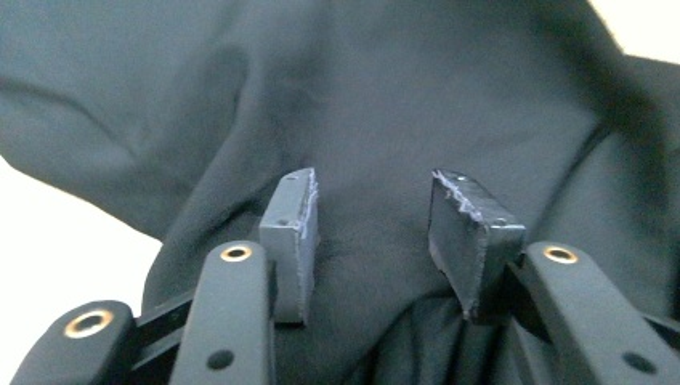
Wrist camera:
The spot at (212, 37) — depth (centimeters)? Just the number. 17.9
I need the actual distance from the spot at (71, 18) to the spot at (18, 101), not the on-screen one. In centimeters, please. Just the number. 4.9
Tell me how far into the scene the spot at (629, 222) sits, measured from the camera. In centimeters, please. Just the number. 18.1
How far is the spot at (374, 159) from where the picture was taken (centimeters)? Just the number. 17.8
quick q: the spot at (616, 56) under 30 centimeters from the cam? yes
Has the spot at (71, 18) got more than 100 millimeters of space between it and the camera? yes
